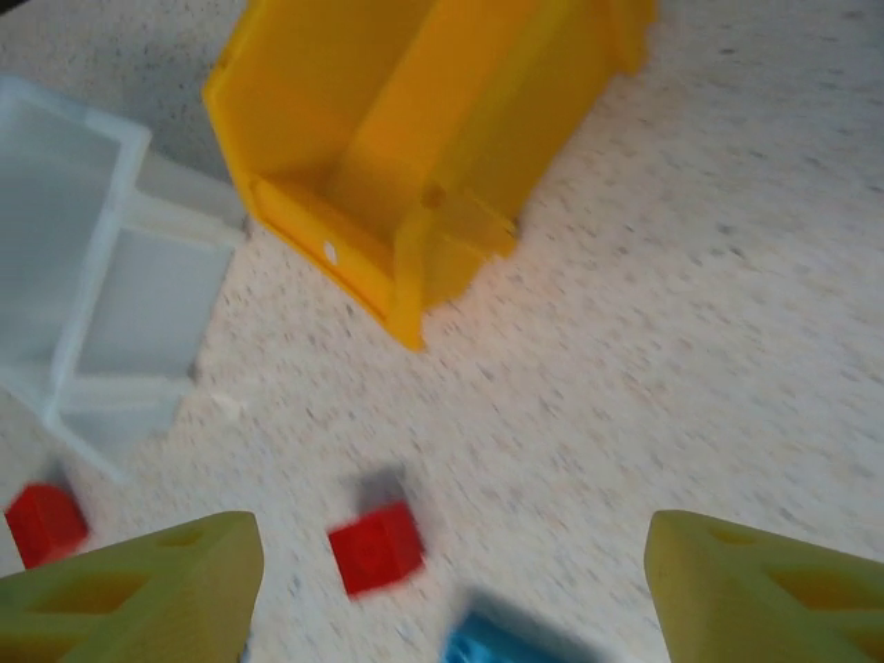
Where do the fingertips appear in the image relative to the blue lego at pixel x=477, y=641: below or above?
above
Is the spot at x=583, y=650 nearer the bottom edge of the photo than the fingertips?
yes
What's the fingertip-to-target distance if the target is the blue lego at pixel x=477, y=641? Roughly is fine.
150 mm
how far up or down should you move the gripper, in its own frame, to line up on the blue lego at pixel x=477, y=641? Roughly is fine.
down: 132 mm
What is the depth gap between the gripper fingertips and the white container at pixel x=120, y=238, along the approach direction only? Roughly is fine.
181 mm
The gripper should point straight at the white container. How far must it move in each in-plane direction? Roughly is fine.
left: 156 mm and up: 1 mm
